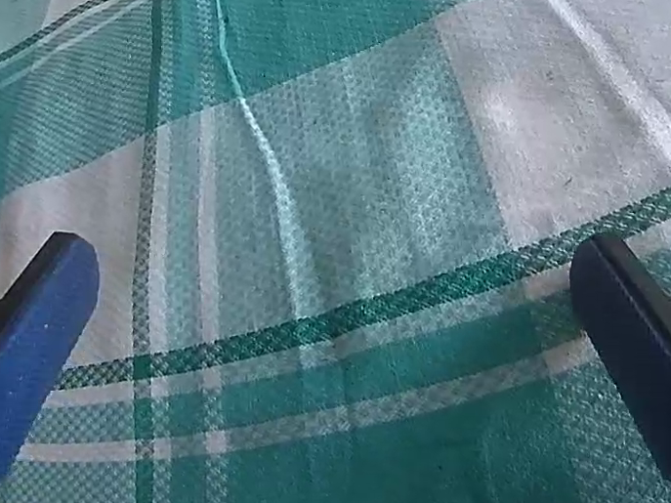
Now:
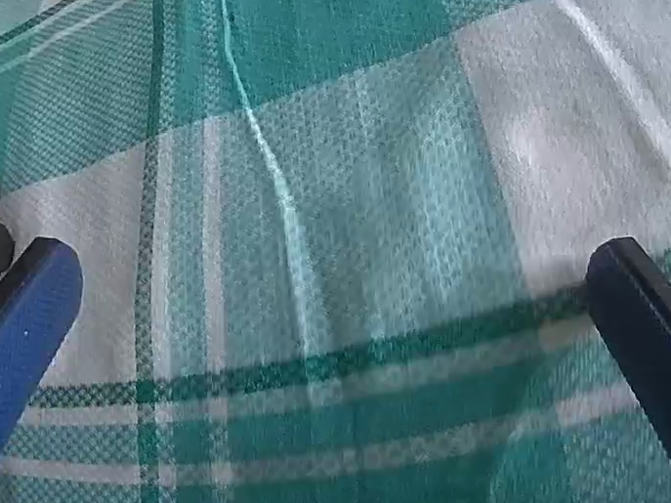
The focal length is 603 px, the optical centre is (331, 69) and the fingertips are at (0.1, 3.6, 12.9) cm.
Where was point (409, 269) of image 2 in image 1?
[395, 230]
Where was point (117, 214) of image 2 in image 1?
[116, 203]
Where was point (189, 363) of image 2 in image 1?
[185, 337]
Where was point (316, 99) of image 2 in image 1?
[306, 85]
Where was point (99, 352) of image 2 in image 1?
[97, 332]
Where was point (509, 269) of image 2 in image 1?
[491, 223]
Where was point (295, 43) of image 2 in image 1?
[285, 37]
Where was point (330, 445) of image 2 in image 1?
[322, 405]
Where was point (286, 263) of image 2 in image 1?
[278, 234]
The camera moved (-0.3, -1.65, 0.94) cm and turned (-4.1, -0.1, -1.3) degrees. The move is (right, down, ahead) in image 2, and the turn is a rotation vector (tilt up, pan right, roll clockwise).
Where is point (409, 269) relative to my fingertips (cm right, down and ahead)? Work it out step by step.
Match in image 1: (395, 230)
Lens distortion: small
With the camera's turn undone = (395, 230) rotated by (4.1, 0.1, 1.3) degrees = (392, 186)
Parallax in y = 186 - 269 = -83 px
Pixels from centre = 186 - 69 = 117 px
Depth = (focal length * move down - pixels from centre * move ahead) / parallax = (603 * (-1.65) - 117 * 0.94) / (-83) = (-994.95 - 109.98) / (-83) = -1104.93 / (-83) = 13.3 cm
Right of the camera: about 1.8 cm
Down from the camera: about 4.6 cm
From the fingertips = (right, down, depth) - fingertips = (1.8, 4.6, 13.3) - (0.1, 3.6, 12.9) = (1.7, 1.0, 0.4) cm
If I closed now, would that point be between the fingertips? maybe
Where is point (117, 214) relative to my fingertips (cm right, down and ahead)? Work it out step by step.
Match in image 1: (116, 203)
Lens distortion: large, but it has little effect on this depth
With the camera's turn undone = (116, 203) rotated by (4.1, 0.1, 1.3) degrees = (117, 153)
Parallax in y = 153 - 214 = -61 px
Pixels from centre = 153 - 69 = 84 px
Depth = (focal length * move down - pixels from centre * move ahead) / parallax = (603 * (-1.65) - 84 * 0.94) / (-61) = (-994.95 - 78.96) / (-61) = -1073.91 / (-61) = 17.6 cm
Right of the camera: about -6.6 cm
Down from the camera: about 4.5 cm
From the fingertips = (right, down, depth) - fingertips = (-6.6, 4.5, 17.6) - (0.1, 3.6, 12.9) = (-6.7, 0.9, 4.7) cm
If I closed now, would that point be between the fingertips? no
